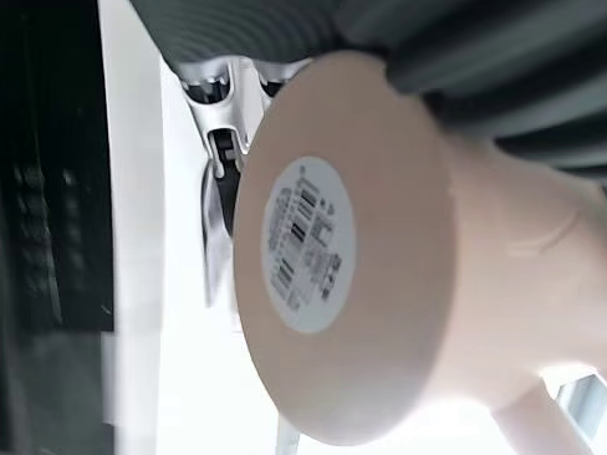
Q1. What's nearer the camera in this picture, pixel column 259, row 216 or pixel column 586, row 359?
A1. Pixel column 586, row 359.

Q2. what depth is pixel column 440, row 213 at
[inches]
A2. 2.5 inches.

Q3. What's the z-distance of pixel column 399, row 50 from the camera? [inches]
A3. 2.5 inches.

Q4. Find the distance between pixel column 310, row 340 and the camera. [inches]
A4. 3.6 inches.

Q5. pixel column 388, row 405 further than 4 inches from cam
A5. No.

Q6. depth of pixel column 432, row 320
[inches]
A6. 2.6 inches.

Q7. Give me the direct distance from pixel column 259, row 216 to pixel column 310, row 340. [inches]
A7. 1.4 inches.

